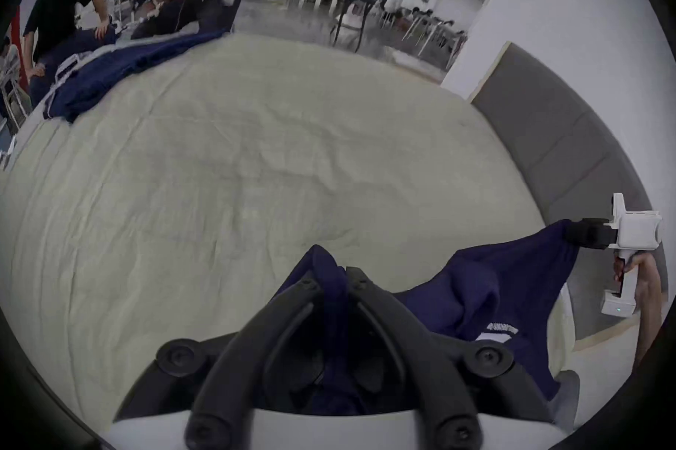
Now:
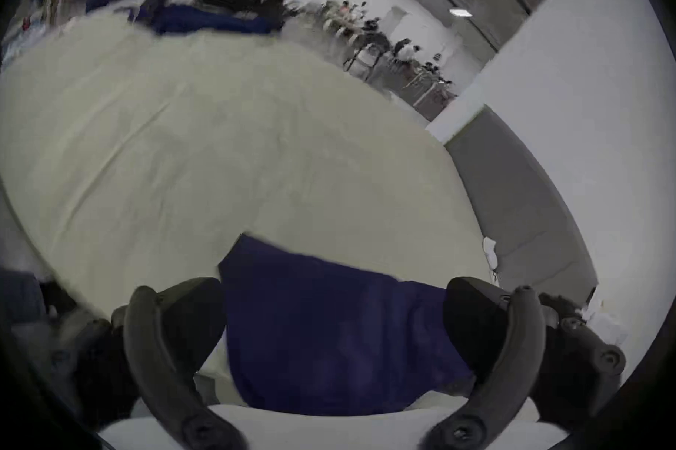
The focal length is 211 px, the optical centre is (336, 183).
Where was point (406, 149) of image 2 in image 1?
[427, 141]
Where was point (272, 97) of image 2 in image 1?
[190, 161]
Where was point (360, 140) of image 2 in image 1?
[351, 169]
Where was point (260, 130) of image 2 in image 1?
[172, 250]
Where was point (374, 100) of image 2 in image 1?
[367, 77]
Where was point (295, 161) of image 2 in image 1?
[232, 290]
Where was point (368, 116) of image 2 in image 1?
[360, 109]
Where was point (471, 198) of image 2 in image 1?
[520, 173]
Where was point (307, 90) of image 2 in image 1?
[251, 113]
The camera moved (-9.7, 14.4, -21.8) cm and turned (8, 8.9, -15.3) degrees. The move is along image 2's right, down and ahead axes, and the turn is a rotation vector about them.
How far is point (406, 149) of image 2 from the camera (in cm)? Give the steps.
Match in image 1: (427, 141)
Lens distortion: too large to triangulate
Depth ≈ 73.6 cm
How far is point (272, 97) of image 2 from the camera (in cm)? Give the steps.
Match in image 1: (190, 161)
Lens distortion: too large to triangulate
Depth ≈ 45.7 cm
